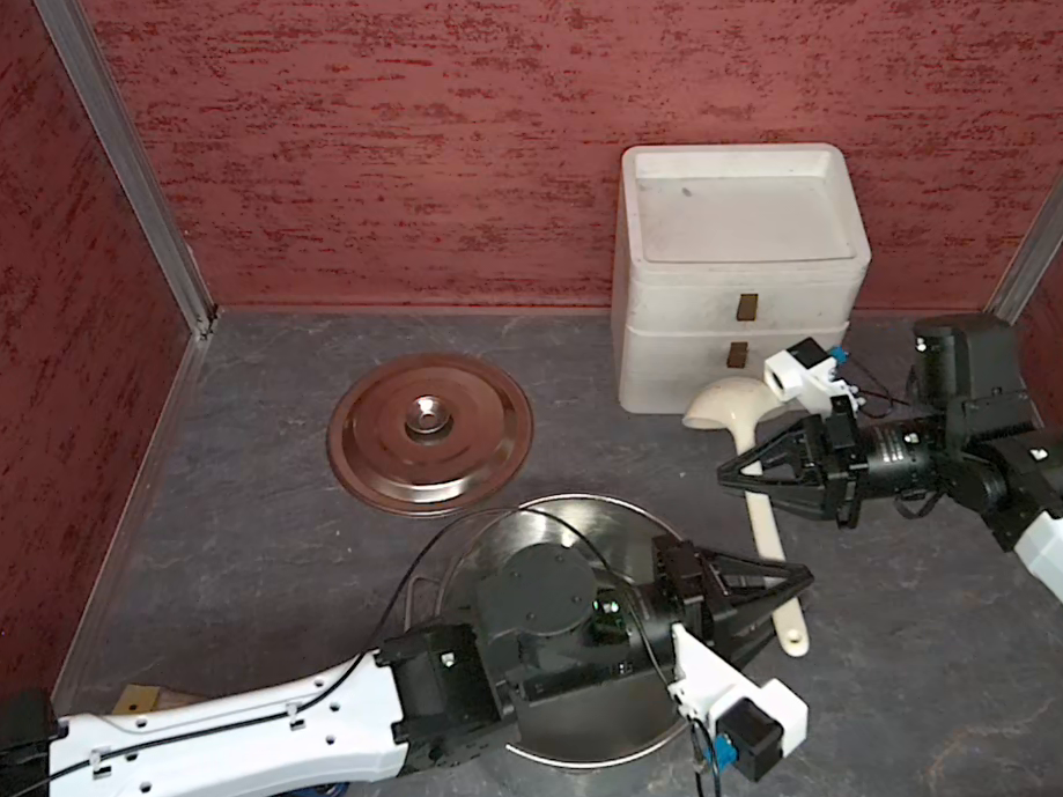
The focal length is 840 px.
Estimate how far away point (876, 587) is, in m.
0.964
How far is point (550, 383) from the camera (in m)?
1.151
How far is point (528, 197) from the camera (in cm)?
111.4
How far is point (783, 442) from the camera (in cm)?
63.6
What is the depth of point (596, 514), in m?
0.697
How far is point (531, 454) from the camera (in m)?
1.074
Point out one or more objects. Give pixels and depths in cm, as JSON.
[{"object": "steel pot lid", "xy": [419, 435], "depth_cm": 108.0}]
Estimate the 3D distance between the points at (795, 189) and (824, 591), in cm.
48.9
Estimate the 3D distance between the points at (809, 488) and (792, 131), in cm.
59.0
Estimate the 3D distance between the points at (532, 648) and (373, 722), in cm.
10.4
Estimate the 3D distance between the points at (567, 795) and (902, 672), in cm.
38.2
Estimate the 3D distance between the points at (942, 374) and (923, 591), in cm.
46.3
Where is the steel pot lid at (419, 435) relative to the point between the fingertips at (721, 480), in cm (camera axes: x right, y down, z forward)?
-30.8, -1.2, 43.3
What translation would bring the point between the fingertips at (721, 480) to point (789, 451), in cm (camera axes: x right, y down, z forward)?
5.5, -2.2, 0.9
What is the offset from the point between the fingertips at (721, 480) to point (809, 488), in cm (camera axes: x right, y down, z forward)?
5.6, 0.1, -4.1
